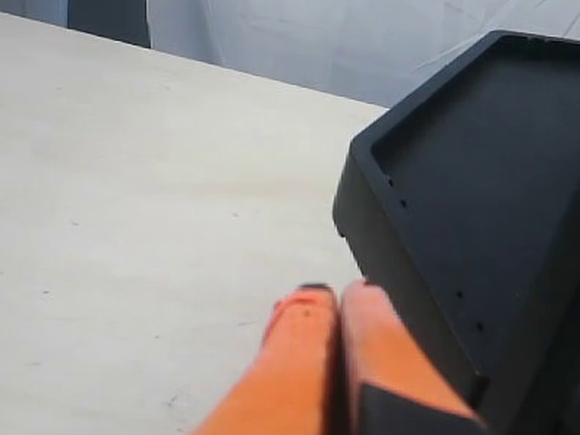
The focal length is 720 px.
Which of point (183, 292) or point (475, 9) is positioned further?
point (475, 9)

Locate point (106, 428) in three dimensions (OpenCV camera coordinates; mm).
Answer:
(-83, 95, 349)

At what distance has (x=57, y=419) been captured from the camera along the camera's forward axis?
1.139ft

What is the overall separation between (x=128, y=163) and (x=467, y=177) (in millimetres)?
309

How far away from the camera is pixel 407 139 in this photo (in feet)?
1.017

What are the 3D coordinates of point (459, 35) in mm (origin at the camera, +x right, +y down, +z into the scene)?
(187, -201, 776)

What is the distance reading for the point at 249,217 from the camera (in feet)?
1.670

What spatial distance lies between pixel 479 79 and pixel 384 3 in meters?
0.424

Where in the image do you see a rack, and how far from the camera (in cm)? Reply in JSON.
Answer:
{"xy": [511, 161], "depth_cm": 31.0}

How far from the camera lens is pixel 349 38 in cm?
79.2

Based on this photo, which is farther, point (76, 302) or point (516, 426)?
point (76, 302)

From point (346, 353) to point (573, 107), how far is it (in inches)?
12.41

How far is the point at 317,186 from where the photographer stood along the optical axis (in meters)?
0.563

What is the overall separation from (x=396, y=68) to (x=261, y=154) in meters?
0.282

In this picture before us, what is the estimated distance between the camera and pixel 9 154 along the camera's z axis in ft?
1.678

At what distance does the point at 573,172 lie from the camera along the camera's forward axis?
312 mm

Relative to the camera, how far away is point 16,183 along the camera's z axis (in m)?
0.484

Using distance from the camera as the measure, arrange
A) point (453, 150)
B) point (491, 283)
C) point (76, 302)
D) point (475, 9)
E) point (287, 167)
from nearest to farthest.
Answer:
point (491, 283) < point (453, 150) < point (76, 302) < point (287, 167) < point (475, 9)
